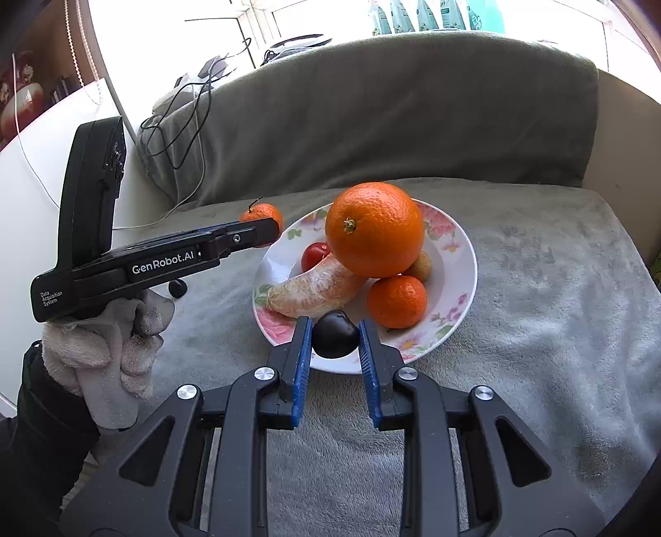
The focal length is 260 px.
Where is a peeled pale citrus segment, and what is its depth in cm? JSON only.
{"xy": [314, 289], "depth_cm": 18.6}
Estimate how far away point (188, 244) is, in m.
0.112
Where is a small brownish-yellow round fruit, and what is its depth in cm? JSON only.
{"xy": [420, 267], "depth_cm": 18.3}
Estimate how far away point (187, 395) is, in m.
0.062
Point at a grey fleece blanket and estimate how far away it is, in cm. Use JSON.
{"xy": [537, 310], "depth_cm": 14.7}
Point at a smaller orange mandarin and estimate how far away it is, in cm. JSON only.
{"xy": [397, 300], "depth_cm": 15.7}
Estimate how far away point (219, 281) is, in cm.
27.7
